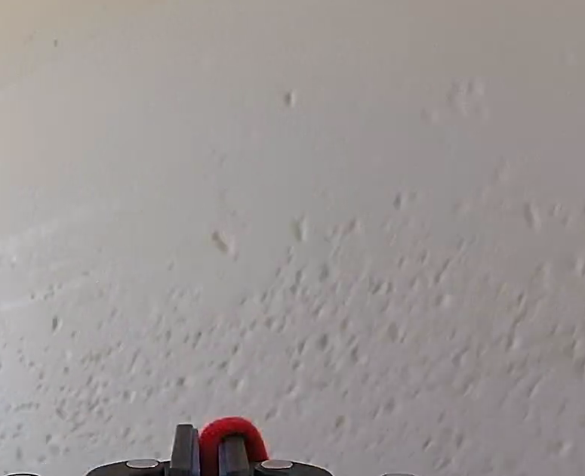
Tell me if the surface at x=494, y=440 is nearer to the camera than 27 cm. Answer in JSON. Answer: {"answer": false}
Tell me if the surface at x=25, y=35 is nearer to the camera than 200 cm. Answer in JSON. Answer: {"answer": true}
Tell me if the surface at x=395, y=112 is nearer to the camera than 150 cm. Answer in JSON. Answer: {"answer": true}
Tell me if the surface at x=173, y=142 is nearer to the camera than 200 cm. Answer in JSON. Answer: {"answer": true}
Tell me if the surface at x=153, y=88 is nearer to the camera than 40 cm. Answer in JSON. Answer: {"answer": false}
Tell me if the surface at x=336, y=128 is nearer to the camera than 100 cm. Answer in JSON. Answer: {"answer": true}
